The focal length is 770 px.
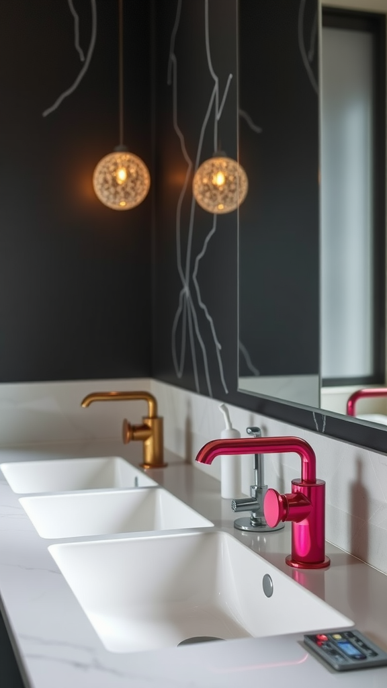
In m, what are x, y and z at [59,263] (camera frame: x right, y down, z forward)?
(-0.45, -0.27, 2.59)

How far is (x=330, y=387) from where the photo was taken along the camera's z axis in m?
1.46

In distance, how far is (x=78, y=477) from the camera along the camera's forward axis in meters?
2.29

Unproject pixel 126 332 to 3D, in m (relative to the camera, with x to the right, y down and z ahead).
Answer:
(-0.23, -0.04, 2.68)

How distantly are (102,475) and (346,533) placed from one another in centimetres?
110

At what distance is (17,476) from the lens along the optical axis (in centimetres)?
220

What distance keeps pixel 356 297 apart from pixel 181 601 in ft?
2.16

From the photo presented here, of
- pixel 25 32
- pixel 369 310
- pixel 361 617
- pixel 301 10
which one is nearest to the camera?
pixel 361 617

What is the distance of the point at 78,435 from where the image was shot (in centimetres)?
259

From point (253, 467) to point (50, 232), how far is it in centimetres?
124

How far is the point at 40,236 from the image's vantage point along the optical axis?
256cm

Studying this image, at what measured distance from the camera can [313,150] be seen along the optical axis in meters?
1.55

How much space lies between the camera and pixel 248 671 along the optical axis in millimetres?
895

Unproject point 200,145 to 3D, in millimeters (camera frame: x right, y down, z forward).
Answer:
(20, -570, 2223)

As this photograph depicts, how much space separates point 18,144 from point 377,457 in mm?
1749

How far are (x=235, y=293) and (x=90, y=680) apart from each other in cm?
125

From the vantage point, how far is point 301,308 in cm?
162

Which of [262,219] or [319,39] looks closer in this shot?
[319,39]

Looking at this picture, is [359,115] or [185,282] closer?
[359,115]

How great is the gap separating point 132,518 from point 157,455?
32 centimetres

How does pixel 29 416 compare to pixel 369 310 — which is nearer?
pixel 369 310

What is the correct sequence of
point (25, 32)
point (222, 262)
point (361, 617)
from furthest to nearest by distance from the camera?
point (25, 32), point (222, 262), point (361, 617)

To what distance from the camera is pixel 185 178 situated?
2373 millimetres
